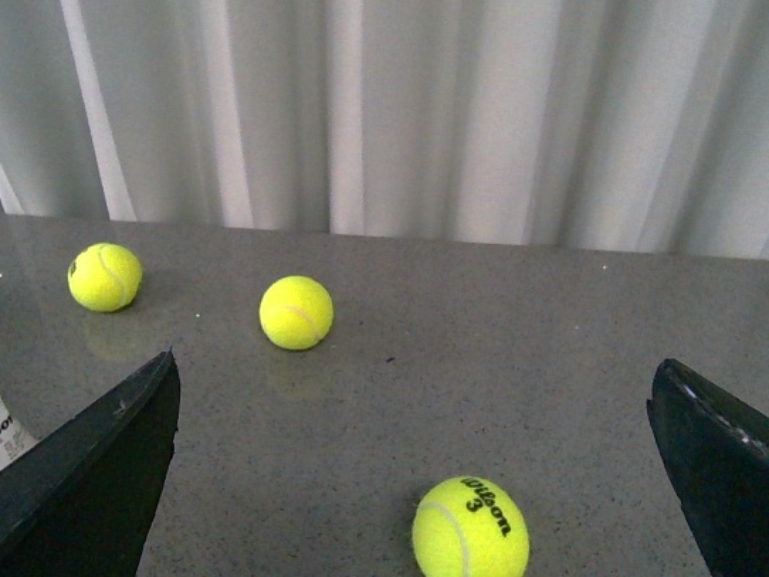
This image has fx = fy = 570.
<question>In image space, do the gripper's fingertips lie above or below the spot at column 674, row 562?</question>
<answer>above</answer>
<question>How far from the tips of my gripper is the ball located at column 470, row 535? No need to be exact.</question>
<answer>about 25 centimetres</answer>
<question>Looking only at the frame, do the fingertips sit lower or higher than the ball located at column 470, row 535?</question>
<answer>higher</answer>
